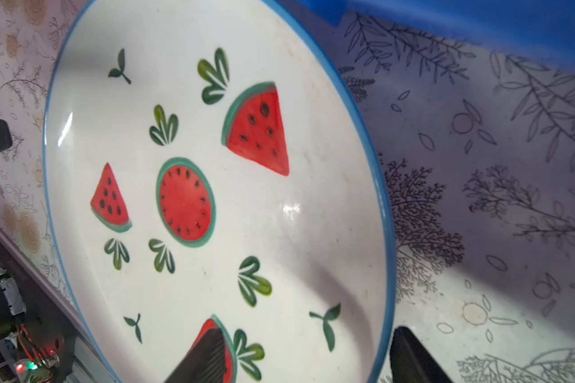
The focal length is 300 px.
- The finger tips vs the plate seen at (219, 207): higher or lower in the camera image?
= lower
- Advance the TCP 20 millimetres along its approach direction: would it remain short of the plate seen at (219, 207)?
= yes
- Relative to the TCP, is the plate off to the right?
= no
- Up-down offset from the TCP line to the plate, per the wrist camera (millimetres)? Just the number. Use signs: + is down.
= -14
